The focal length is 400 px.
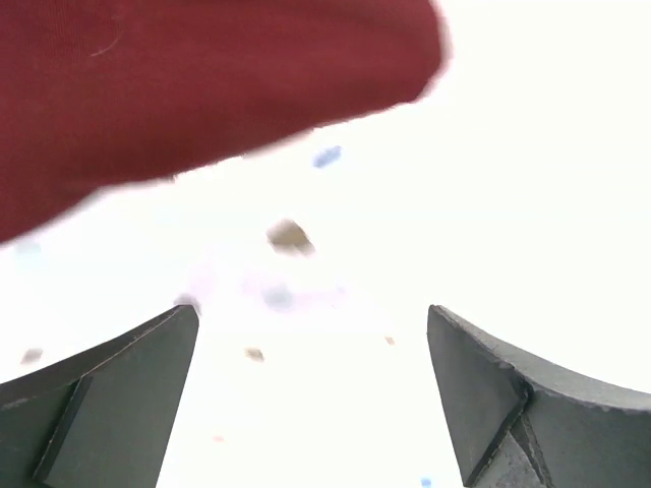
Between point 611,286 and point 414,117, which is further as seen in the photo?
point 611,286

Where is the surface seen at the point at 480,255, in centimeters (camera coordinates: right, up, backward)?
(7.4, -0.4, -19.6)

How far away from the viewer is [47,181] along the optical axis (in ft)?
0.525

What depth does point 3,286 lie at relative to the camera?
0.170 m

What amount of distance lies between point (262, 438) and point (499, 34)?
0.224 meters

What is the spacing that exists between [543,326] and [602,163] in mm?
88

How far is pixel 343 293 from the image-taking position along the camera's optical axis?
191 mm

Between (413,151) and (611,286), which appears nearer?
(413,151)

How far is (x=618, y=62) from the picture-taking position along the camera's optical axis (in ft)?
0.601

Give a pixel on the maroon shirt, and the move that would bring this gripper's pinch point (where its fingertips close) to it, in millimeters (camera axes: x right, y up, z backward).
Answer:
(203, 81), offset (-43, 91, -10)

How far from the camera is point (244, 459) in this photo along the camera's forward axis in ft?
0.671

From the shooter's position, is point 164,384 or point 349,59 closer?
point 164,384

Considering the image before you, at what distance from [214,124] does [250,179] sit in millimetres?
27

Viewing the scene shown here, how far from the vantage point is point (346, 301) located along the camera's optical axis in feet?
0.630

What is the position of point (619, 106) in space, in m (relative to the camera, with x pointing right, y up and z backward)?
(0.138, 0.068, -0.188)

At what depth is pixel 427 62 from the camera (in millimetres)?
169

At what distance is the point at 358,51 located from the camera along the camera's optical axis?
164mm
